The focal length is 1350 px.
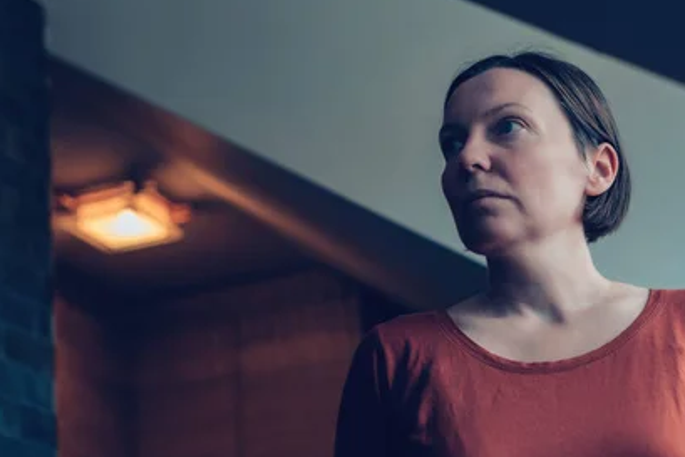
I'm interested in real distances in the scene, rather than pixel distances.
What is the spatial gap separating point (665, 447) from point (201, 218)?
4.11 metres

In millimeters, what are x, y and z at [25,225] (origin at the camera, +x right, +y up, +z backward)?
(-750, 8, -3223)

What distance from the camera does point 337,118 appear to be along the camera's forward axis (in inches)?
126

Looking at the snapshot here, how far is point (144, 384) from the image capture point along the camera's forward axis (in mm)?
5857

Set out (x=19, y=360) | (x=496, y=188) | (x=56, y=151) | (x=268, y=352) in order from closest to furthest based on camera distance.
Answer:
1. (x=496, y=188)
2. (x=19, y=360)
3. (x=56, y=151)
4. (x=268, y=352)

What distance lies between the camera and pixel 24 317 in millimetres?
3098

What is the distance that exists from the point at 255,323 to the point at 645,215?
3.06 meters

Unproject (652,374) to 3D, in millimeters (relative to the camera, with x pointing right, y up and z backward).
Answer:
(218, -103, -945)

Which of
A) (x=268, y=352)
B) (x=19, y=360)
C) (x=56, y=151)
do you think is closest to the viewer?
(x=19, y=360)

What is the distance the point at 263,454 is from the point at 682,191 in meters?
3.00

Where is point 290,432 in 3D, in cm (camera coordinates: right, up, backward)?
(-21, -82, -541)

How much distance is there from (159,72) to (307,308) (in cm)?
232

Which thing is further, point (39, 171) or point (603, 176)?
point (39, 171)

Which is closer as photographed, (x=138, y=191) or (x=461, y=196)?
(x=461, y=196)

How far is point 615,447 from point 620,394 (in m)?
0.04

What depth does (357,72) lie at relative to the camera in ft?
10.5

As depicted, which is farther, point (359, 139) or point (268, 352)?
point (268, 352)

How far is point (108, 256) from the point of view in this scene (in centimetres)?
531

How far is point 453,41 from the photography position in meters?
3.10

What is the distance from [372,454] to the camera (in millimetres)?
1007

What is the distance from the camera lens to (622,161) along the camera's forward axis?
1.11 meters

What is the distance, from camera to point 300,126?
10.6 ft

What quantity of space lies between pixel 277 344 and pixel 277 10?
2.51 m
